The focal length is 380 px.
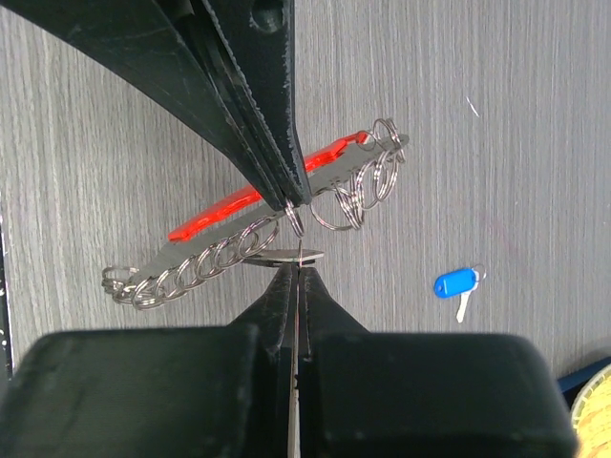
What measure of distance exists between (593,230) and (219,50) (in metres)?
0.503

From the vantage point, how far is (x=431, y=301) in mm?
350

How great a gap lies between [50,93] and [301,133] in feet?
0.543

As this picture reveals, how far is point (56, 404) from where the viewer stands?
0.030 metres

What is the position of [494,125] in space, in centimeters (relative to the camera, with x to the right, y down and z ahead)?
(18.5, -10.2, 36.6)

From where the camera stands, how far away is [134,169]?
0.246 meters

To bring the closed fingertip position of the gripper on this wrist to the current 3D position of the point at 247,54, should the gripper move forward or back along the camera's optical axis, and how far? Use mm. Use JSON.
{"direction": "back", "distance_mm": 65}

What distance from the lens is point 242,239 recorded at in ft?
0.526

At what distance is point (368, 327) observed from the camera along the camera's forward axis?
325mm

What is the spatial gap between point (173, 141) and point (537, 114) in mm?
365

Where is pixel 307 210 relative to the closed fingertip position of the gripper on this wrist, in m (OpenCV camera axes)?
(0.003, -0.032, 0.147)

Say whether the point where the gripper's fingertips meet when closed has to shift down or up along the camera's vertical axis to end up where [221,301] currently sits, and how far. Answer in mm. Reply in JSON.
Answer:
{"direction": "down", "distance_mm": 36}

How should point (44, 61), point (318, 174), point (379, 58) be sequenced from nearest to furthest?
point (318, 174) → point (44, 61) → point (379, 58)

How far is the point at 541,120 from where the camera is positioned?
39.2 centimetres

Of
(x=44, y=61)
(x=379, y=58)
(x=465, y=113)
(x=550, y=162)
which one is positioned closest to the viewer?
(x=44, y=61)

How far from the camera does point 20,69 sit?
0.720 feet

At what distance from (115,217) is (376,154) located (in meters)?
0.178

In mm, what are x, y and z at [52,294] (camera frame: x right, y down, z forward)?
(-160, 41, 233)

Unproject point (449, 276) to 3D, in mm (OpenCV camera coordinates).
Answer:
(134, 45, 352)

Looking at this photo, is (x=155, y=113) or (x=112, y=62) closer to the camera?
(x=112, y=62)

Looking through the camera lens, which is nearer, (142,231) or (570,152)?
(142,231)

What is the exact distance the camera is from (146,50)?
0.248 feet

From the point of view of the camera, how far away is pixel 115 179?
0.242m

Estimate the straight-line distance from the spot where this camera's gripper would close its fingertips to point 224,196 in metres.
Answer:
0.139

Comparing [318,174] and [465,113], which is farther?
[465,113]

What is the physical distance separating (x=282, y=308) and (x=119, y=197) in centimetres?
19.3

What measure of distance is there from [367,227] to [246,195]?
0.429ft
